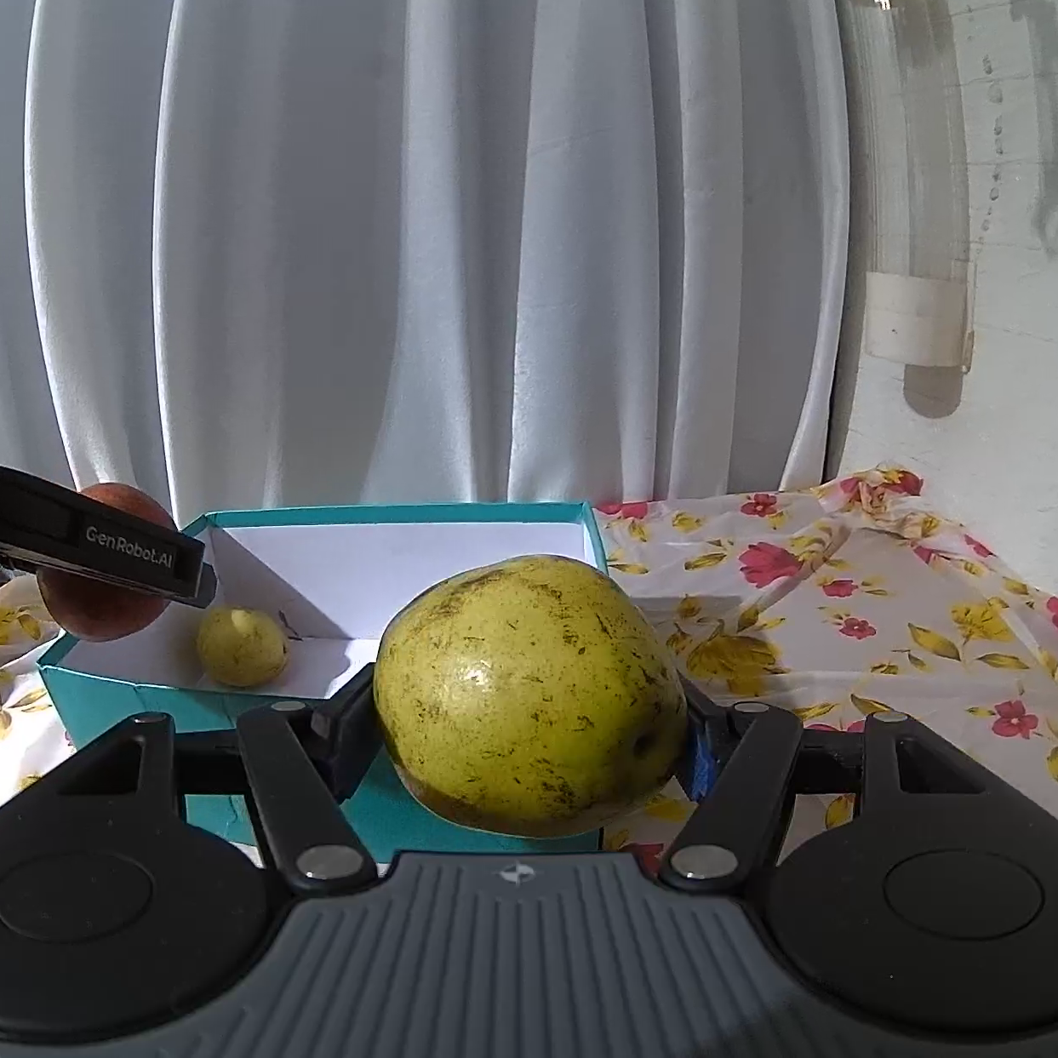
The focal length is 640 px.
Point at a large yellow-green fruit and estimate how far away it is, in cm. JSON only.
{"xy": [530, 702], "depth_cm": 9.3}
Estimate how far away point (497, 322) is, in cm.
58.0
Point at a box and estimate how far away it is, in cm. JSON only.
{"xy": [336, 571], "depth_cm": 44.7}
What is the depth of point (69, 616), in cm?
20.3
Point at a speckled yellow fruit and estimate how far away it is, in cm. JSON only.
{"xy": [242, 644], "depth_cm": 39.1}
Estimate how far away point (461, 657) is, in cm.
9.9
